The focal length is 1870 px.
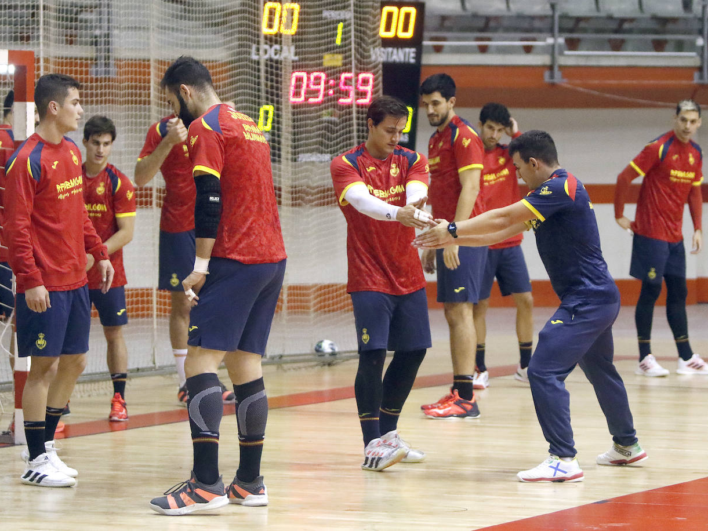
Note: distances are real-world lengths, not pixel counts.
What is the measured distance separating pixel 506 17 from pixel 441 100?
19222 mm

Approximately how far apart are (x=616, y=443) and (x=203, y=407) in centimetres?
258

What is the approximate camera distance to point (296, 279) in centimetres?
2248

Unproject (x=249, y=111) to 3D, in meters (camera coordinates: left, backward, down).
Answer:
(1.10, -19.62, -1.61)

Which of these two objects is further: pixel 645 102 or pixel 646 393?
pixel 645 102

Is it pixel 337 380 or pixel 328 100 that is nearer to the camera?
pixel 337 380

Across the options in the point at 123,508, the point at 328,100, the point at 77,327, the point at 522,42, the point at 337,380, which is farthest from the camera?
the point at 522,42

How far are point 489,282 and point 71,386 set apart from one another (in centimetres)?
614

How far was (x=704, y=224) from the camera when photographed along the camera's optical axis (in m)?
30.5

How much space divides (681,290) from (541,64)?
1193 centimetres

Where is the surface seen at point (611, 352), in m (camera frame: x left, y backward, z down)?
(-1.28, -9.31, 0.43)

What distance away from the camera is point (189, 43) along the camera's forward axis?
2202 cm

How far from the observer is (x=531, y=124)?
30.2 meters

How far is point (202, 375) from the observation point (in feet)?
25.2

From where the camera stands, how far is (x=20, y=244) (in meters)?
8.54

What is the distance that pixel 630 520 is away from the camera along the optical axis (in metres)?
7.24

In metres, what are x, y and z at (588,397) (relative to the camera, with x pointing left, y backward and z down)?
(-1.75, -13.93, 0.98)

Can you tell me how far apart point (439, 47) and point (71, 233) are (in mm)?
20947

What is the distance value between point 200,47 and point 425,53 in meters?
6.27

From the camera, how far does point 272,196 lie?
8069 millimetres

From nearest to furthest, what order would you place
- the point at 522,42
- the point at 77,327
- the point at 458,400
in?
1. the point at 77,327
2. the point at 458,400
3. the point at 522,42

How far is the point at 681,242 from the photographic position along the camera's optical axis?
53.1 feet

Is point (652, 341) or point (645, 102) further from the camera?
point (645, 102)
